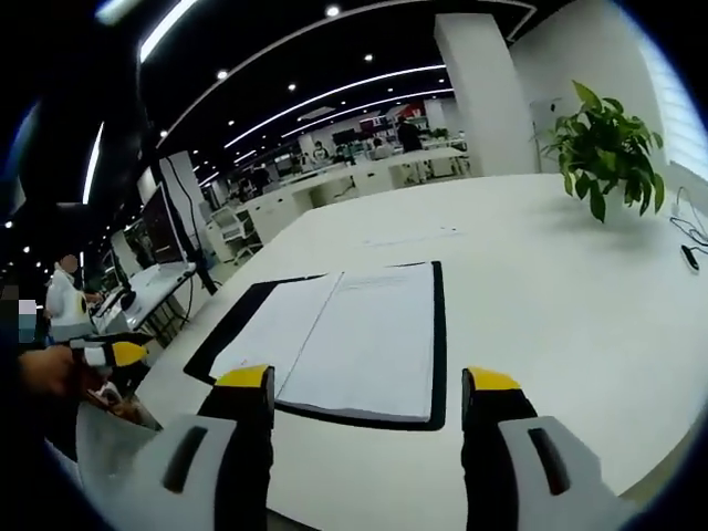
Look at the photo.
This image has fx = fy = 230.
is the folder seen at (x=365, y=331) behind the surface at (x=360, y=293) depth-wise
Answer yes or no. No.
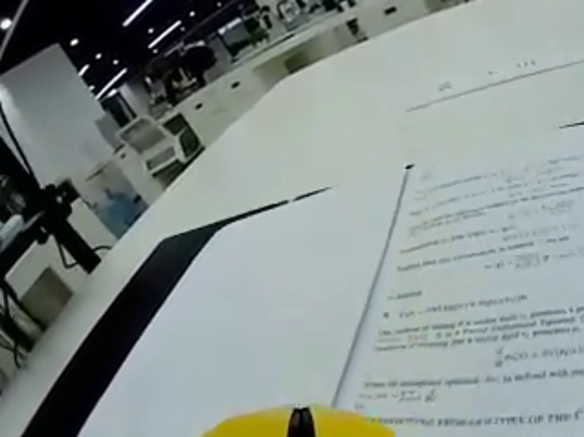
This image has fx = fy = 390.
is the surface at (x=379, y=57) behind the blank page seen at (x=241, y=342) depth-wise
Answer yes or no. Yes.
